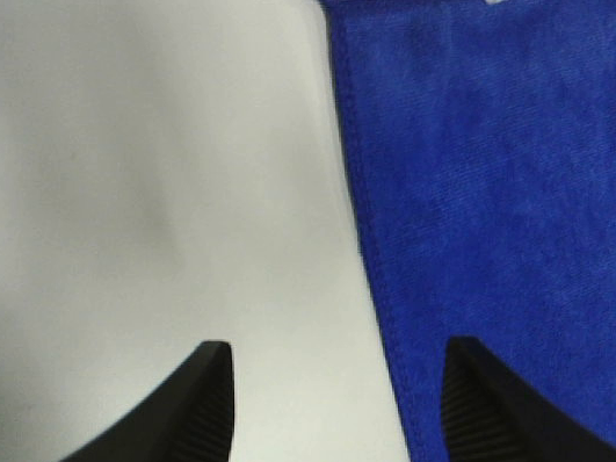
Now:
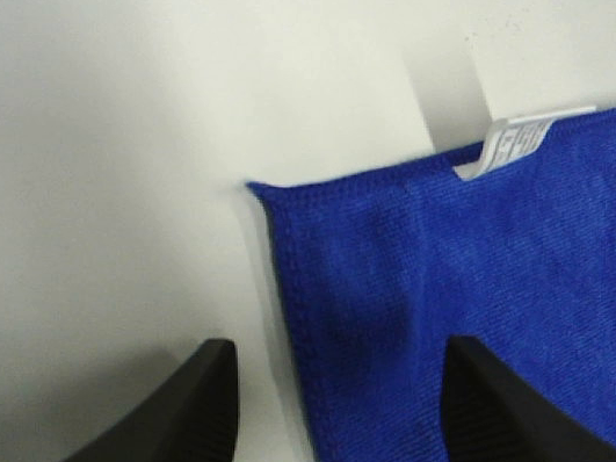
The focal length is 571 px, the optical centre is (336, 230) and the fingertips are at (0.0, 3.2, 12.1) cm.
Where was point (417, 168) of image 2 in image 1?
out of view
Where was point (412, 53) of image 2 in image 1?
out of view
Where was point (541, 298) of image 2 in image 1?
[546, 116]
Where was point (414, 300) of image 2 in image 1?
[438, 100]
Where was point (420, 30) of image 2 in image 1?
out of view
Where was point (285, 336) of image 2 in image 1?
[337, 117]
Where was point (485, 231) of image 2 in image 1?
[505, 54]
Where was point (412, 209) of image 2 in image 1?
[443, 25]
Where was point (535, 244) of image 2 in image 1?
[547, 69]
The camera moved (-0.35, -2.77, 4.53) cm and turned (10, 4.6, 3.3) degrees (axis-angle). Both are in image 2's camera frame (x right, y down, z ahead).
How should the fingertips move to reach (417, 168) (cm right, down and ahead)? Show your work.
In image 1: out of view, so can't triangulate
Estimated depth ≈ 15.2 cm
Right of the camera = (x − centre x) × depth / focal length = (417 − 336) × 15.2 / 571 = 2.2 cm
Down from the camera = (y − centre y) × depth / focal length = (168 − 230) × 15.2 / 571 = -1.7 cm
From the fingertips = (right, down, depth) − fingertips = (2.2, -1.7, 15.2) − (0.0, 3.2, 12.1) = (2.2, -4.9, 3.1) cm
If I closed now, would that point be between the fingertips? no
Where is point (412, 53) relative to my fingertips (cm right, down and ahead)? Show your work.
In image 1: out of view, so can't triangulate
Estimated depth ≈ 15.8 cm
Right of the camera = (x − centre x) × depth / focal length = (412 − 336) × 15.8 / 571 = 2.1 cm
Down from the camera = (y − centre y) × depth / focal length = (53 − 230) × 15.8 / 571 = -4.9 cm
From the fingertips = (right, down, depth) − fingertips = (2.1, -4.9, 15.8) − (0.0, 3.2, 12.1) = (2.1, -8.1, 3.7) cm
If I closed now, would that point be between the fingertips? no
